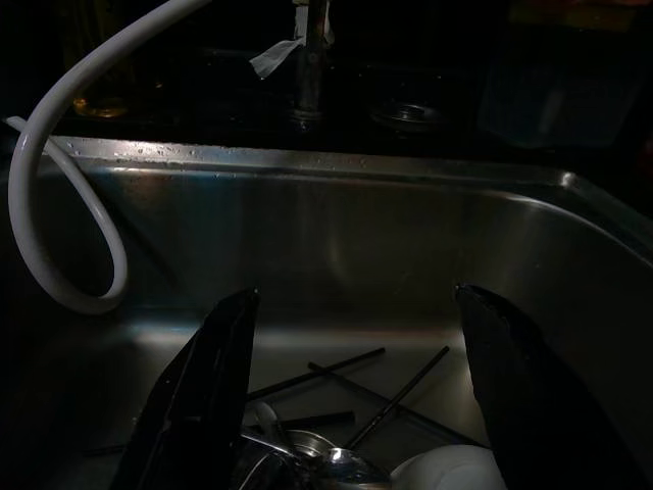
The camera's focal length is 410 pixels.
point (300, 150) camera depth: 38.0 cm
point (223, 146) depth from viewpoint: 37.0 cm
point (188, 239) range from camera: 38.5 cm
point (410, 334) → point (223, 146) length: 28.0 cm
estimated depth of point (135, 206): 36.5 cm
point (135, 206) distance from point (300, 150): 15.6 cm
